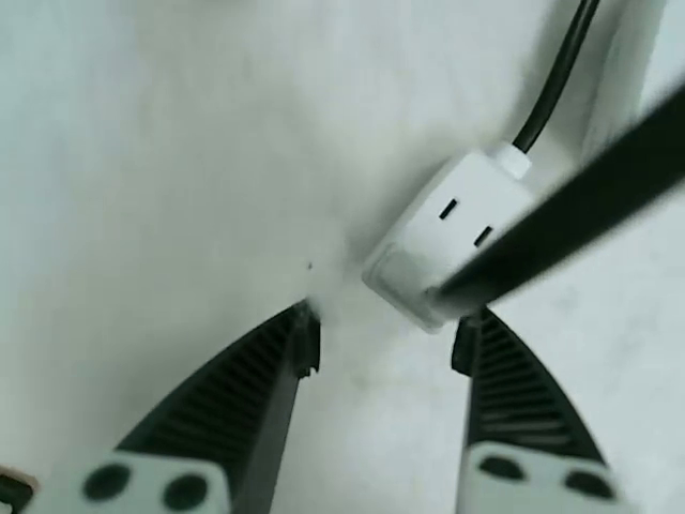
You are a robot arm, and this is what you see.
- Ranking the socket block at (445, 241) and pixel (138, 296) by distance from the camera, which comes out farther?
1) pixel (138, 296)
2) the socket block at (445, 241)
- 1) pixel (138, 296)
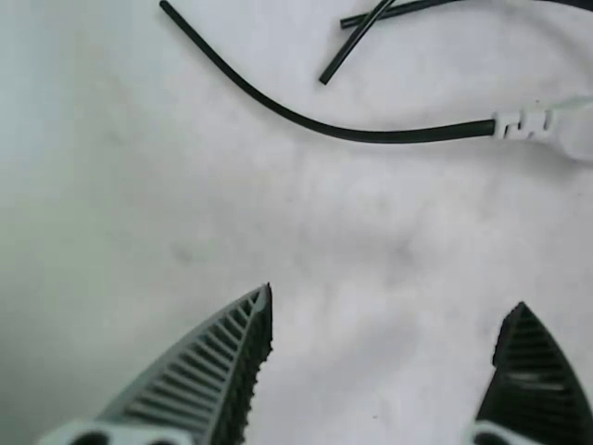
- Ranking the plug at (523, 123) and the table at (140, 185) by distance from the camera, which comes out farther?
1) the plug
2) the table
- 2) the table
